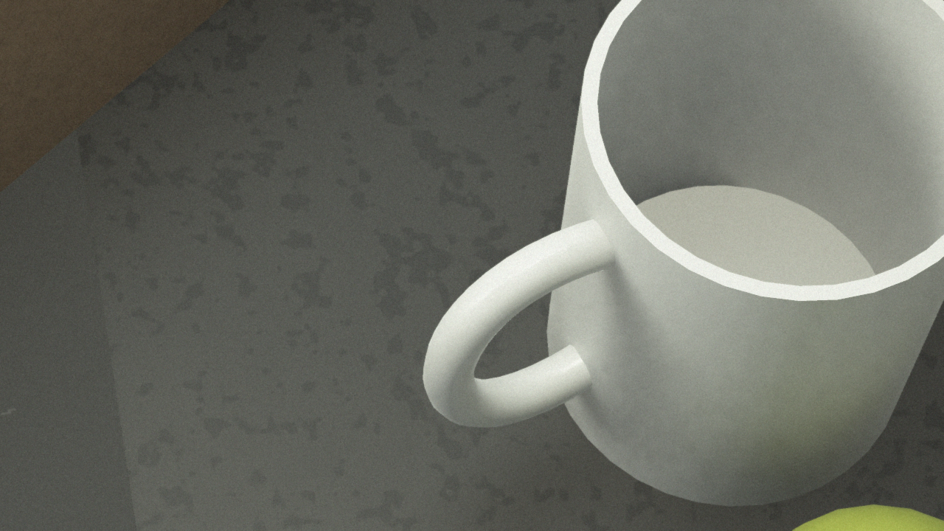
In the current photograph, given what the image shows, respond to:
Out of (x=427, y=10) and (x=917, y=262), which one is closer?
(x=917, y=262)

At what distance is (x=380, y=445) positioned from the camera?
0.55 meters

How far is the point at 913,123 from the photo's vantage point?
1.701 ft

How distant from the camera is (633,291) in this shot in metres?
0.48

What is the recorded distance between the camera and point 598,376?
524mm

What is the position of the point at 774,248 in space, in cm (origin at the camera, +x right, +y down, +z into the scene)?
(6.8, -0.4, 57.0)

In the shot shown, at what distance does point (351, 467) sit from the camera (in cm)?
54.6

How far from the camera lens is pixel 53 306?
0.56m

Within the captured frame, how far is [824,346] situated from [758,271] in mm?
91

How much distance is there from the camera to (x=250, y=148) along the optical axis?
581 millimetres

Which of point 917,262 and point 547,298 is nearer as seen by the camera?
point 917,262

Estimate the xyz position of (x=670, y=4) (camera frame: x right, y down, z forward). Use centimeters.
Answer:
(3.9, -5.1, 49.9)

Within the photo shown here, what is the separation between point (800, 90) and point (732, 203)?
0.149 feet

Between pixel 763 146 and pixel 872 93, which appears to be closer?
pixel 872 93

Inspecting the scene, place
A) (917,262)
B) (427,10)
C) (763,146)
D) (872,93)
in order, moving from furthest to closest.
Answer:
(427,10) > (763,146) > (872,93) > (917,262)

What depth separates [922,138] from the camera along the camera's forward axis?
51.7 cm

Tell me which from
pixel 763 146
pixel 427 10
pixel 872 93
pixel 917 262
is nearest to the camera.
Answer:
pixel 917 262

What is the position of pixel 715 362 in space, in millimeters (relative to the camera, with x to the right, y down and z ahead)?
(46, 18, 486)

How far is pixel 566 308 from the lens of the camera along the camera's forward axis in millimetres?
527

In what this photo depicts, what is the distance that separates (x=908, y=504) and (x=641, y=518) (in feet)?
0.19

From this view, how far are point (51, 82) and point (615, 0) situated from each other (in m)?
0.14

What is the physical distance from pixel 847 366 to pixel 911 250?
6.1 cm

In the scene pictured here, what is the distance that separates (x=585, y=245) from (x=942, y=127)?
0.08 metres
